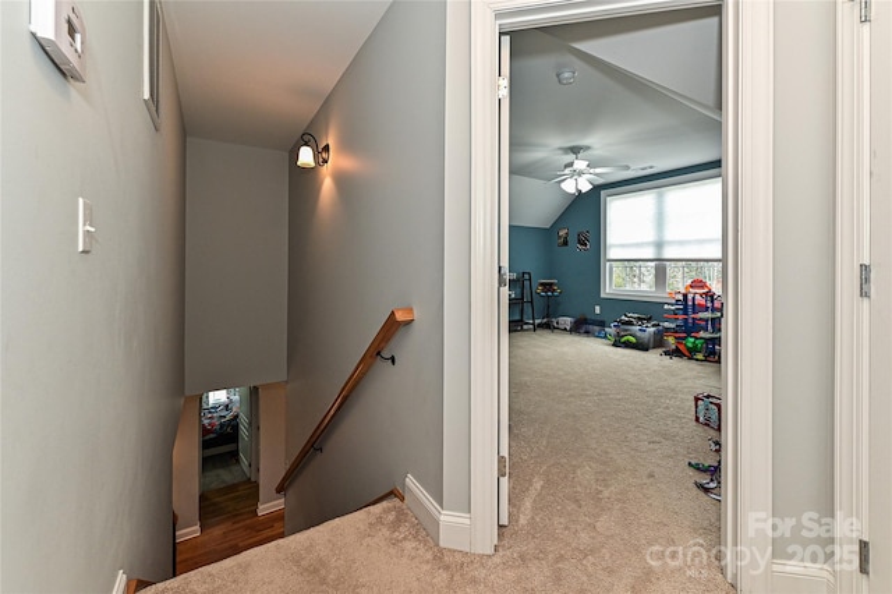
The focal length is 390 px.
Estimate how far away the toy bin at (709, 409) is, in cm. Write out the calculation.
Edge pixels: (708, 392), (708, 427)
Physical size ≈ 24.2 cm
Apparent size = 427 - 392 = 35 px
Depth = focal length × physical size / apparent size = 390 × 24.2 / 35 = 269.7 cm
